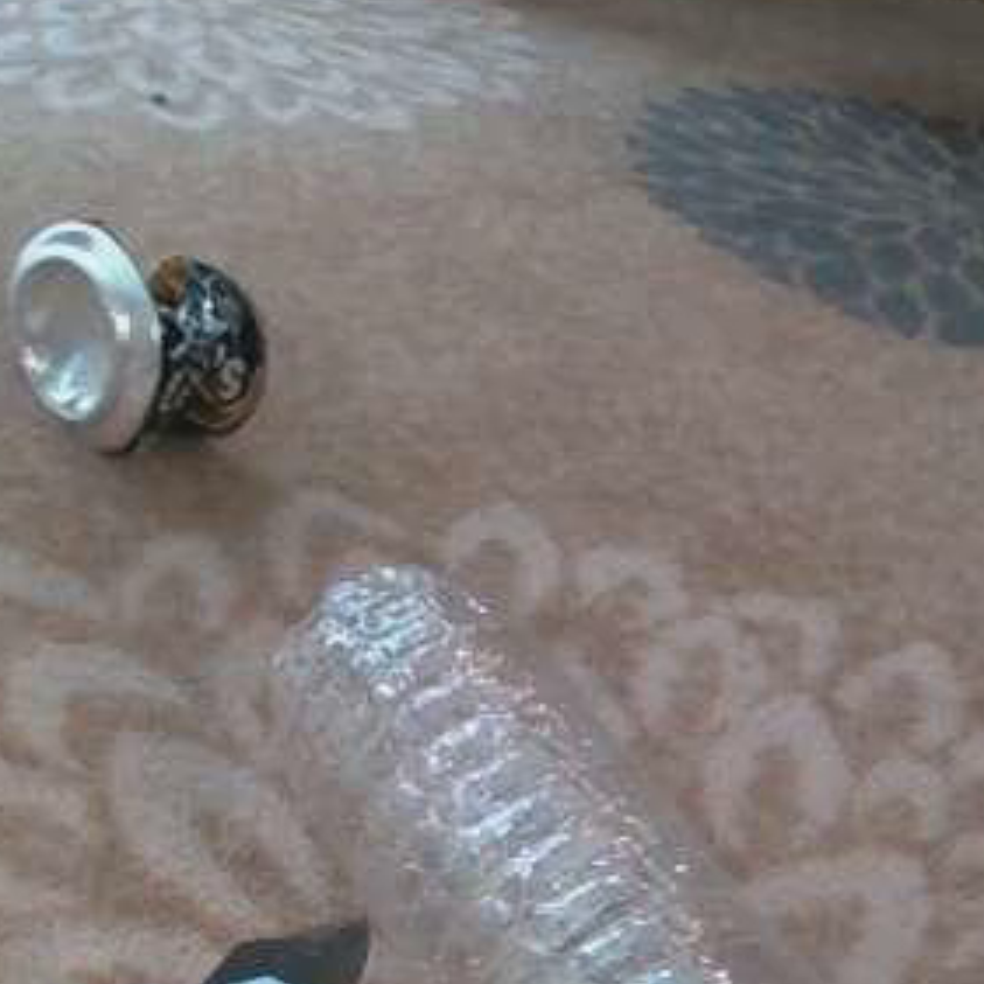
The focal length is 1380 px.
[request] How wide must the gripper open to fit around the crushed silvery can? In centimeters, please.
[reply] 7.9 cm.
